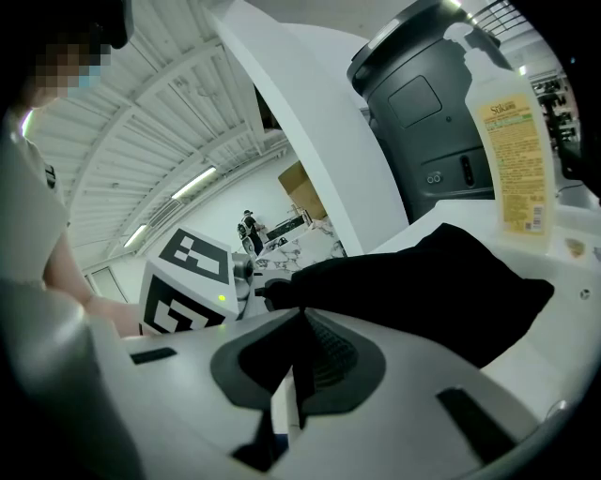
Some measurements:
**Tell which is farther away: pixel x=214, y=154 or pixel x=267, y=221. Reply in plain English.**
For pixel x=214, y=154 versus pixel x=267, y=221, the deeper object is pixel x=267, y=221.

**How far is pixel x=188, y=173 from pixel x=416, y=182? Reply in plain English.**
As the crow flies, pixel x=188, y=173 to pixel x=416, y=182 is 3.84 meters.

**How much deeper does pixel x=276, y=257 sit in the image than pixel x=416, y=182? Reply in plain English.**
Compared with pixel x=416, y=182, pixel x=276, y=257 is farther from the lens by 0.35 meters.

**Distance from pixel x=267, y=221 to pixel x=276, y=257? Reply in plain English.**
A straight line from pixel x=276, y=257 to pixel x=267, y=221 would be 3.18 meters long.

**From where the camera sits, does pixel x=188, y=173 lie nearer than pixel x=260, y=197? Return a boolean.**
True

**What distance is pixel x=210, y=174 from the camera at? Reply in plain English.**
Seen from the camera, pixel x=210, y=174 lies at a depth of 3.28 meters.

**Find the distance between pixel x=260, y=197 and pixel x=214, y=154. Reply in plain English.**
The distance separating pixel x=260, y=197 and pixel x=214, y=154 is roughly 1.56 meters.

